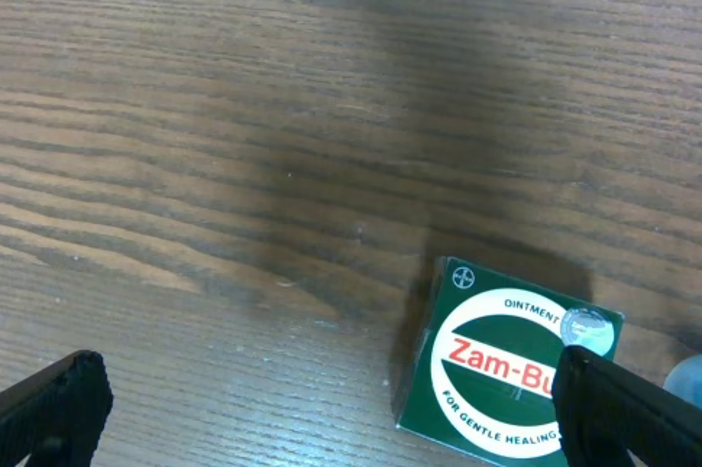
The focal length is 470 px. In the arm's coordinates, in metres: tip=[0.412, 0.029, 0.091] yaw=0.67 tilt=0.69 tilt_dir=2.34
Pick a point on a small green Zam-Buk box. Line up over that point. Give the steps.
Small green Zam-Buk box: at (504, 323)
Going straight down, the gripper lands at: (336, 346)
Error right in the picture ≈ 0.060 m
Error up in the picture ≈ 0.010 m
Picture right, in the arm's axes = (cos(yaw), sin(yaw)) = (cos(0.67), sin(0.67)) = (0.784, 0.621)
Picture up, in the arm's axes = (-sin(yaw), cos(yaw)) = (-0.621, 0.784)
Move = error right × picture right + error up × picture up = 0.060 × (0.784, 0.621) + 0.010 × (-0.621, 0.784) = (0.041, 0.045) m
Goal = tip + move = (0.412, 0.029) + (0.041, 0.045) = (0.453, 0.074) m
Distance to move = √(0.041² + 0.045²) = 0.061 m
Already lined up (within 0.02 m)? 0.061 ≥ 0.02, so no
